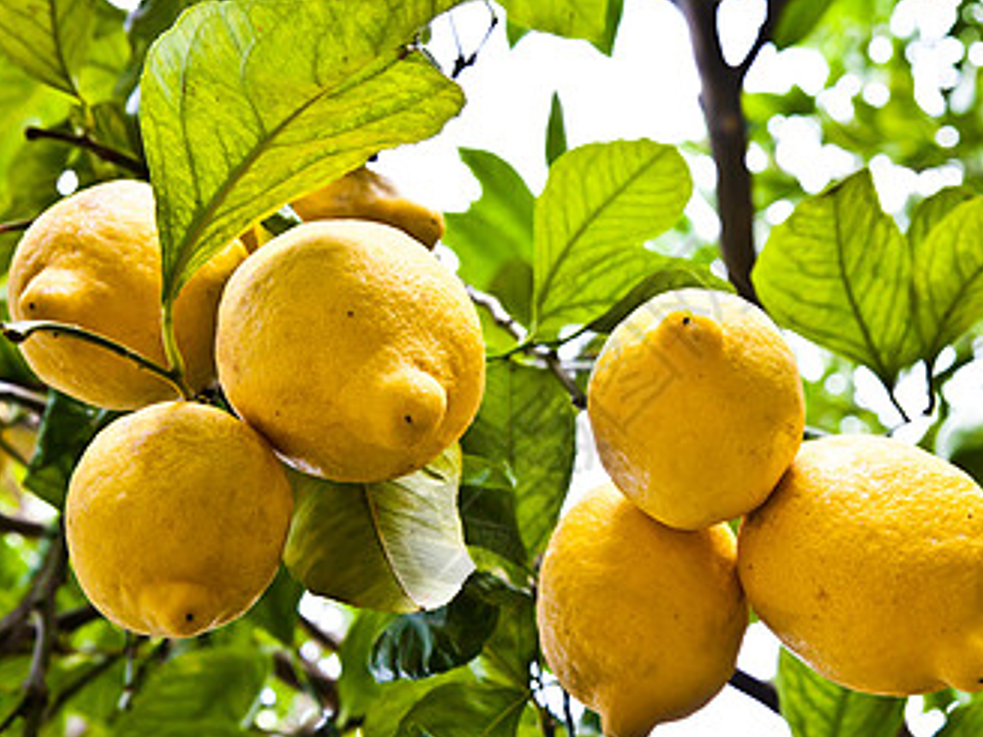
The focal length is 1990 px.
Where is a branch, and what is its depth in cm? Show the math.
Location: (91, 148)
Opposite edges: (31, 127), (148, 169)
Size in the image = sqrt((148 - 31)^2 + (169 - 127)^2) = 124 px
Real size: about 4.4 cm
Distance from the camera = focal length * real size / size in the image = 1990 * 4.4 / 124 = 70.6 cm
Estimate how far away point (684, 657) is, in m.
0.578
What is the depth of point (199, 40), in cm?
53.4
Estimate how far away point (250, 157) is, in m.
0.552
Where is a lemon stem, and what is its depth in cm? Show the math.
Location: (100, 343)
Opposite edges: (1, 325), (187, 384)
Size in the image = sqrt((187 - 1)^2 + (384 - 325)^2) = 195 px
Real size: about 5.3 cm
Distance from the camera = focal length * real size / size in the image = 1990 * 5.3 / 195 = 54.1 cm
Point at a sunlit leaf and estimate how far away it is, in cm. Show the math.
Location: (382, 540)
Opposite edges: (289, 543), (463, 534)
Size in the image = sqrt((463 - 289)^2 + (543 - 534)^2) = 174 px
Real size: about 5.4 cm
Distance from the camera = focal length * real size / size in the image = 1990 * 5.4 / 174 = 61.8 cm
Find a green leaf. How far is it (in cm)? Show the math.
Location: (843, 277)
Opposite edges: (807, 199), (888, 381)
Size in the image = sqrt((888 - 807)^2 + (381 - 199)^2) = 199 px
Real size: about 6.9 cm
Distance from the camera = focal length * real size / size in the image = 1990 * 6.9 / 199 = 69.0 cm
